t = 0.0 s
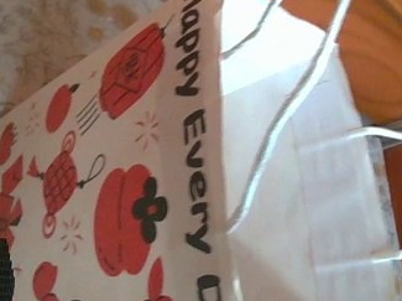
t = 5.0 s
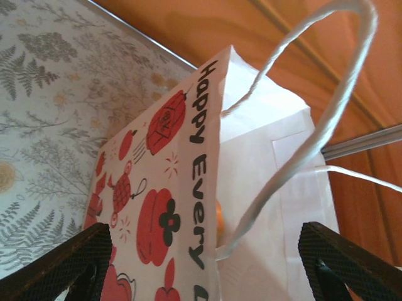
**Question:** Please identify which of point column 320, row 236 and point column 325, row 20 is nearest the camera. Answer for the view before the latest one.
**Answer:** Point column 320, row 236.

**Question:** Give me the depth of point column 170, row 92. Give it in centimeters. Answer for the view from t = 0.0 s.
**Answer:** 23.9 cm.

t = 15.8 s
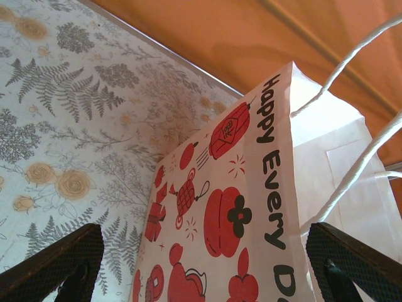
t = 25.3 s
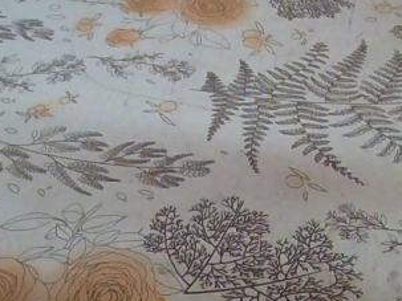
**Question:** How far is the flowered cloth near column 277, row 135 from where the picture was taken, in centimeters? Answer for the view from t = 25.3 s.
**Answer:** 23.6 cm.

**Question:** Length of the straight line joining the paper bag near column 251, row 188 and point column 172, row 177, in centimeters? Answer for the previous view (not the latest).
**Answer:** 15.2 cm.

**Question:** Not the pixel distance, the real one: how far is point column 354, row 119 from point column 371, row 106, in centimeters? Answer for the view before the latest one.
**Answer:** 47.2 cm.

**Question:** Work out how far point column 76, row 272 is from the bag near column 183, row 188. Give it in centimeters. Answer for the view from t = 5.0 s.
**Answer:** 9.0 cm.

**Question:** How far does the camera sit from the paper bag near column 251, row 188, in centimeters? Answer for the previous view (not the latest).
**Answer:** 18.1 cm.

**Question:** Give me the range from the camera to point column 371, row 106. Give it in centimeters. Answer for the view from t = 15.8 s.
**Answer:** 61.7 cm.

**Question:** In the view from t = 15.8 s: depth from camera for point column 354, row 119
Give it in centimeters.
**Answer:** 24.4 cm.

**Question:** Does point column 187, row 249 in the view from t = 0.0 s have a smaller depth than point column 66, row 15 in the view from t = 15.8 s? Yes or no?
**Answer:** Yes.

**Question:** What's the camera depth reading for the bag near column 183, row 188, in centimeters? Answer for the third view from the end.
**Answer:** 15.7 cm.

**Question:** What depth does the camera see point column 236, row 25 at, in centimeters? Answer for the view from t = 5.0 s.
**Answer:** 48.9 cm.

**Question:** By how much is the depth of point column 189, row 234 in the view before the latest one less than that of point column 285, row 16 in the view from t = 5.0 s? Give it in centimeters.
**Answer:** 23.2 cm.

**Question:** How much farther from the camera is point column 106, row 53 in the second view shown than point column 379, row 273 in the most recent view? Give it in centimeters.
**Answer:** 23.4 cm.

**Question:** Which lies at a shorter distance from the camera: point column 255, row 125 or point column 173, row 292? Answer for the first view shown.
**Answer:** Point column 173, row 292.

